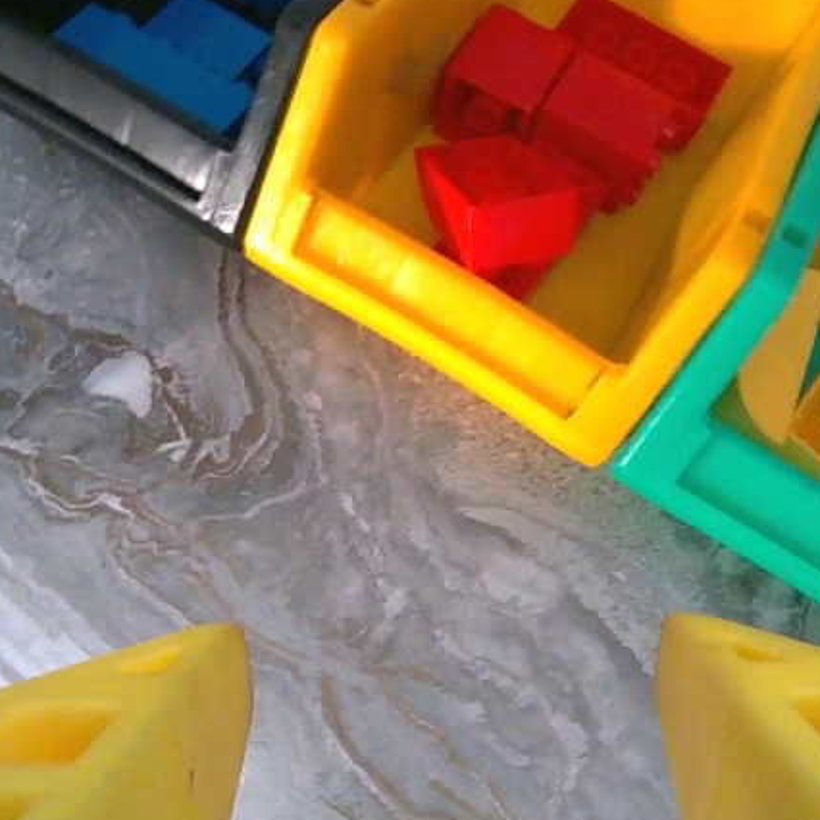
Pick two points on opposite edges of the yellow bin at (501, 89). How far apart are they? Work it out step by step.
Physical span ~ 12.2 cm
Endpoints: (339, 6), (770, 228)
Span in the image = sqrt((770 - 339)**2 + (228 - 6)**2) = 485 px
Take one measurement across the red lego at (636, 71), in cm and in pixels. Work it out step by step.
Physical span ~ 6.2 cm
Endpoints: (559, 27), (708, 112)
Span in the image = sqrt((708 - 559)**2 + (112 - 27)**2) = 172 px
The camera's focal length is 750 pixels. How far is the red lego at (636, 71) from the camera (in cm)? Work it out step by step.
Depth = focal length * physical span / span in the image = 750 * 6.2 / 172 = 27.0 cm
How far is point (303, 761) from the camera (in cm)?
19.6
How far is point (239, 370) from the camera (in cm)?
23.4
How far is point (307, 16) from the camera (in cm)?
18.9
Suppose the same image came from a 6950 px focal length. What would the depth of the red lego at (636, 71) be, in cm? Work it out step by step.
Depth = focal length * physical span / span in the image = 6950 * 6.2 / 172 = 250.5 cm
